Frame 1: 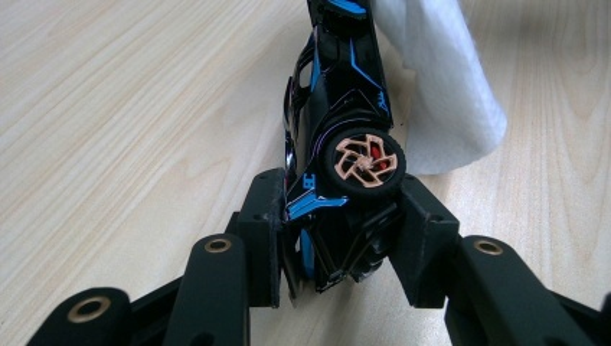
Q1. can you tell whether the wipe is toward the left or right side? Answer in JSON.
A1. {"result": "right"}

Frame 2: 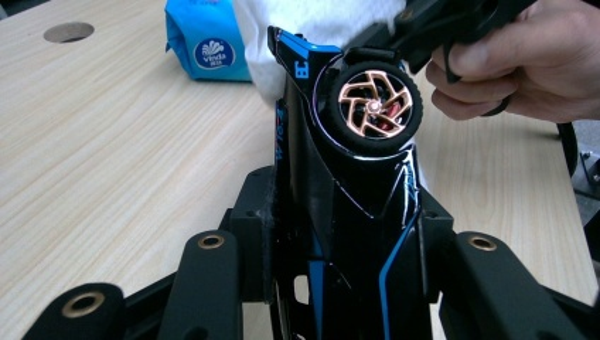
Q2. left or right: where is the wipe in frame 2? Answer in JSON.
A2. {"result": "left"}

